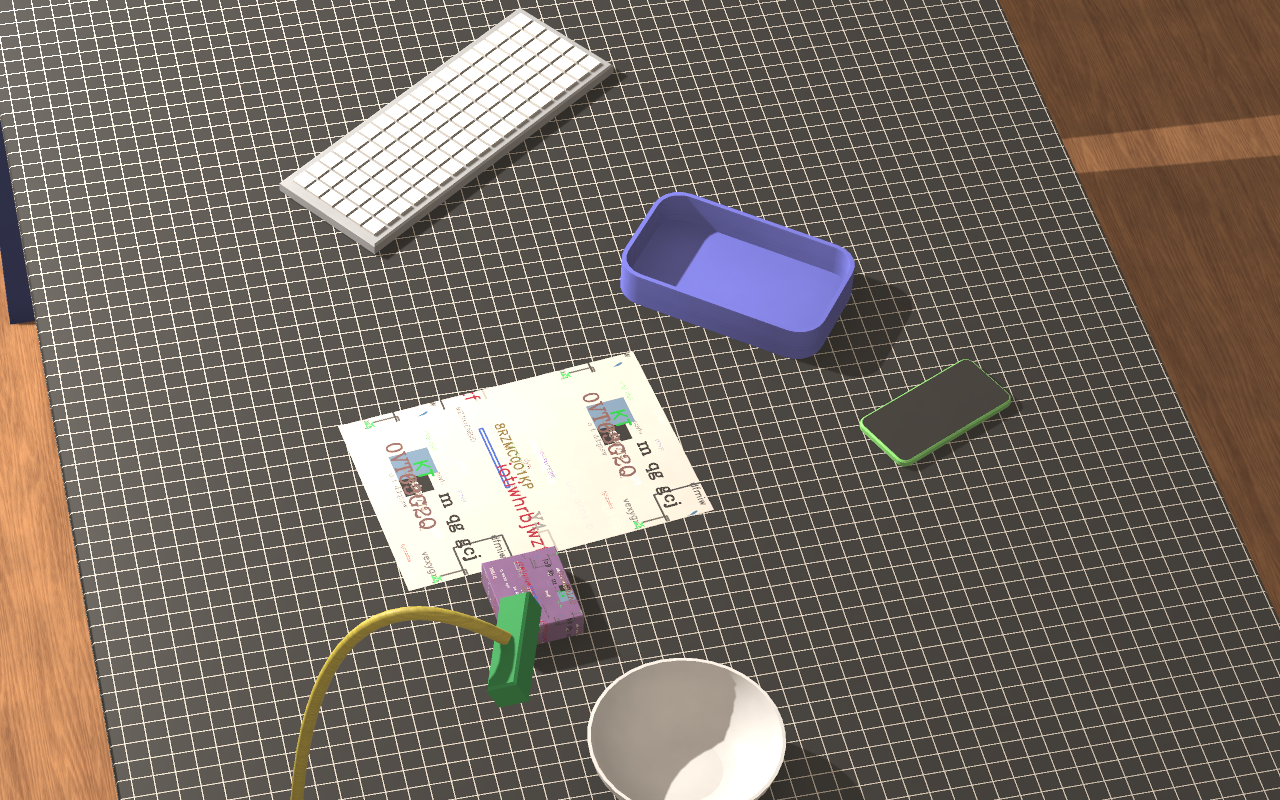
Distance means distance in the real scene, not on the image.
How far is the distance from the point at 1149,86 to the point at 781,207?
1.17m

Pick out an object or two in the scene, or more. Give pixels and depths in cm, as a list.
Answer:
- phone (935,412): 337.3 cm
- box (543,584): 318.9 cm

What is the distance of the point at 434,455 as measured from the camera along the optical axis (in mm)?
3320

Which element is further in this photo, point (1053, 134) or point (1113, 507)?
point (1053, 134)

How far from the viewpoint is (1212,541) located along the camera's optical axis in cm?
329.2

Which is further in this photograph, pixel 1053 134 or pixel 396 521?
pixel 1053 134

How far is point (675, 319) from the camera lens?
3.45 m

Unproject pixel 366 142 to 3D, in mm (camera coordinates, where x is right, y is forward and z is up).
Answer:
(-275, 3574, 259)

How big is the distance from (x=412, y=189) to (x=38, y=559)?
0.75 metres

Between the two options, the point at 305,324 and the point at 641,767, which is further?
the point at 305,324

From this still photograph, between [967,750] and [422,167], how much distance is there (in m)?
0.86

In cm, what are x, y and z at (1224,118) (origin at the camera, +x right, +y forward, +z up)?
(74.9, 455.6, 36.1)

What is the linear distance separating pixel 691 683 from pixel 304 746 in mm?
443

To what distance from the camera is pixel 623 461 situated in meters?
3.33

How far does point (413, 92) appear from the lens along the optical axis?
11.890 ft

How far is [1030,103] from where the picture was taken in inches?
144.79

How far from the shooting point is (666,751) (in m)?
3.10

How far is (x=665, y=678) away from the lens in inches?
122.57
